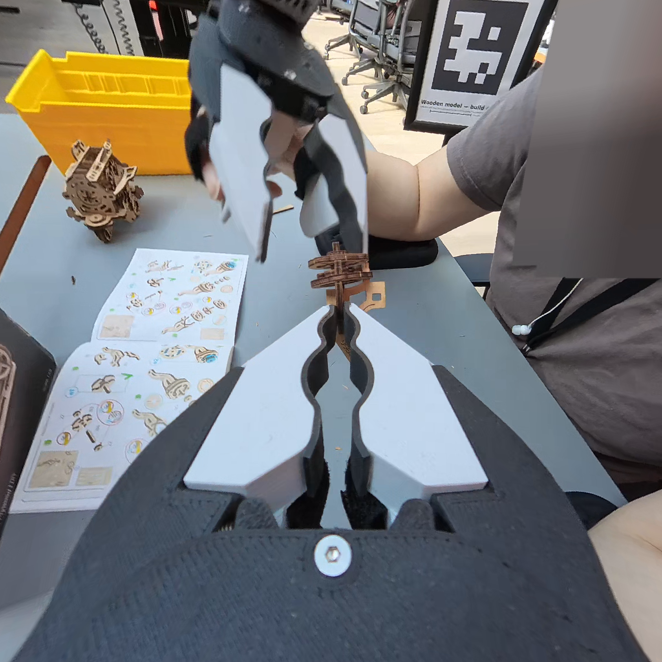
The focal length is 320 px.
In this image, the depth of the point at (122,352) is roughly 31.4 cm.
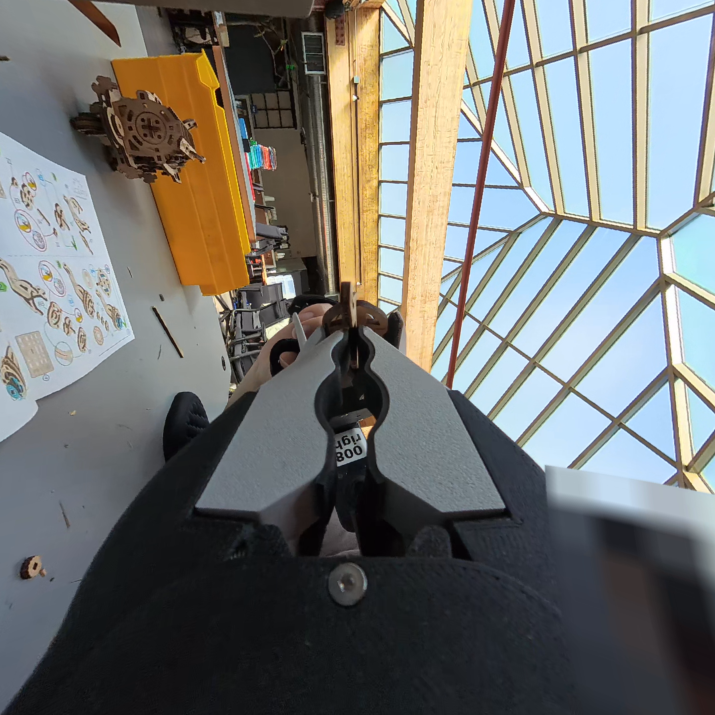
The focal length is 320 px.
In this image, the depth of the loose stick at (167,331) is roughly 40.1 cm.
